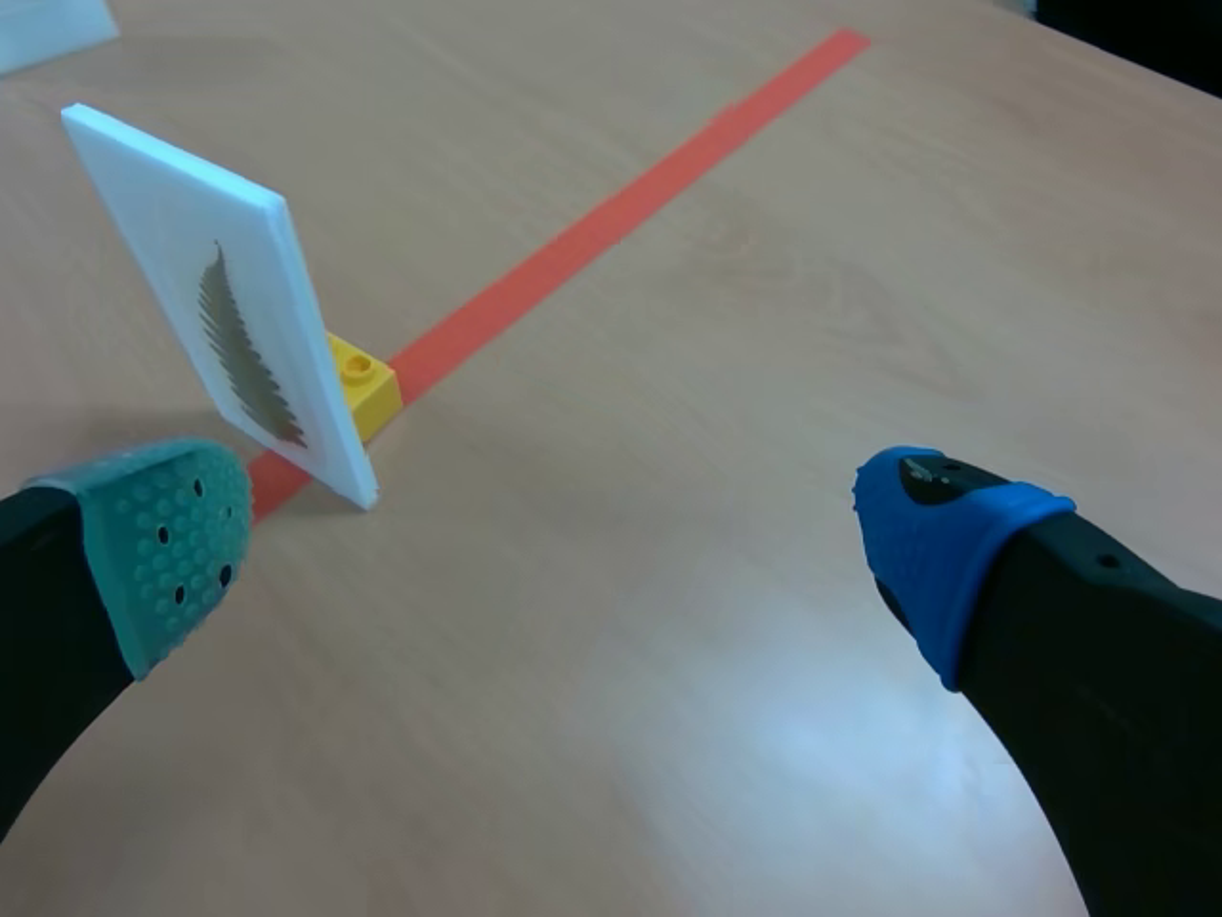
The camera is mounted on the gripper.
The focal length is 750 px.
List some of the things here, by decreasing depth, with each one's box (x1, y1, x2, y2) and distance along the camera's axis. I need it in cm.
red tape strip: [248, 31, 871, 522], 27.3 cm
yellow toy block: [328, 332, 403, 443], 24.3 cm
white plastic object: [61, 105, 378, 508], 17.5 cm
black object: [0, 487, 134, 841], 8.3 cm
black object: [895, 457, 1222, 917], 7.0 cm

